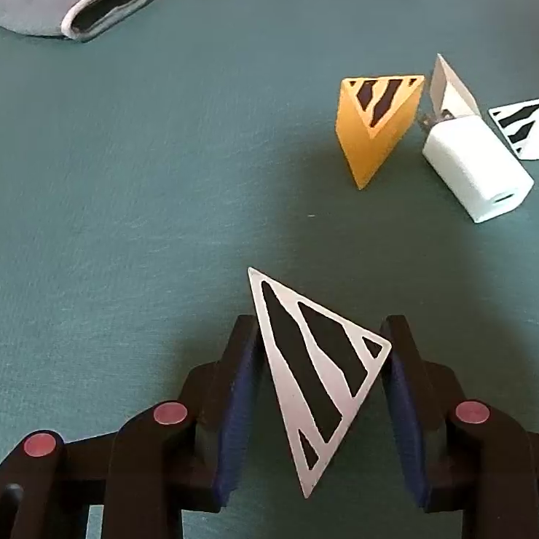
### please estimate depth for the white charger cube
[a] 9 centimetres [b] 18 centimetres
b

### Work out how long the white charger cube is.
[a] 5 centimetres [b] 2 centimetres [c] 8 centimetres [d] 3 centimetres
a

